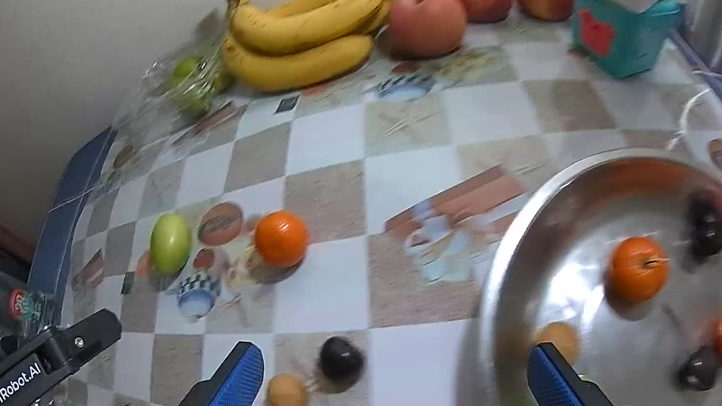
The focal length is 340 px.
(1) Can you tell how far the dark cherry seen at (340,356) is from the camera?
Solution: around 18.0 cm
(2) I need to know which is nearer the camera, the green fruit seen at (170,238) or the metal bowl seen at (550,261).
Solution: the metal bowl
(3) Not the length, the width: how wide is the dark cherry seen at (340,356)?
Solution: around 2.6 cm
(4) If I'm looking through this camera, how far away is the teal box seen at (624,40)?
Solution: around 19.2 cm
